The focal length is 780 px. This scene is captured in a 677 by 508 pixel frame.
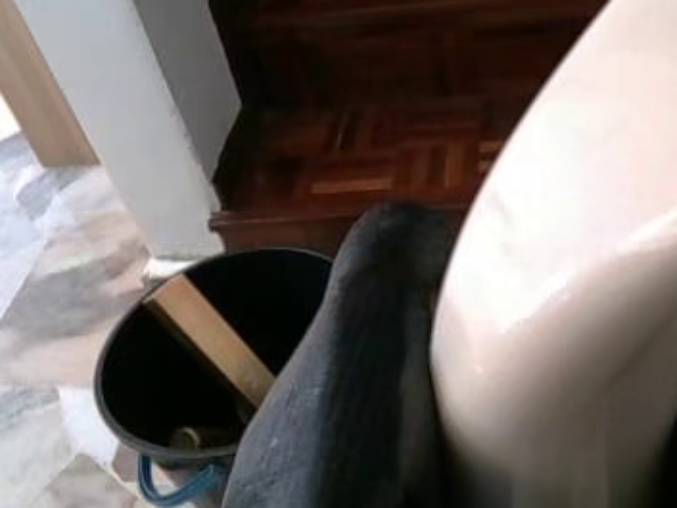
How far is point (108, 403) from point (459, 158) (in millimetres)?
557

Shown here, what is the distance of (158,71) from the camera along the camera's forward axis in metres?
0.96

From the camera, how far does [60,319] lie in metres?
1.30

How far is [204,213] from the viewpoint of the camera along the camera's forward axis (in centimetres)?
110.7

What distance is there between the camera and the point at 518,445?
6.0 centimetres

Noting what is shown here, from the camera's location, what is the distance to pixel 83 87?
39.39 inches

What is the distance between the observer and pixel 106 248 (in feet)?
4.68

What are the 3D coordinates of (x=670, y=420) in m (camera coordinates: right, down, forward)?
(0.028, 0.014, 0.062)

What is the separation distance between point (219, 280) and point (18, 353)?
54.3 centimetres

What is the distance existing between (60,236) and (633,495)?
1512 millimetres

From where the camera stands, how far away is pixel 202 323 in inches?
32.56

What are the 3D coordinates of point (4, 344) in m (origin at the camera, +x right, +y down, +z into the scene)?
(-0.517, 0.142, 1.292)

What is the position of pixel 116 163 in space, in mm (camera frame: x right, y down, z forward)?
(-290, -119, 1076)

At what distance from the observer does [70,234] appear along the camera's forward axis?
58.32 inches

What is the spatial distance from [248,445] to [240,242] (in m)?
1.06

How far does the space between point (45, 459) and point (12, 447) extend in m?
0.06

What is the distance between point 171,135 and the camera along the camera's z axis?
1.02 metres

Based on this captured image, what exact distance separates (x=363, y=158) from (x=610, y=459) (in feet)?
3.51
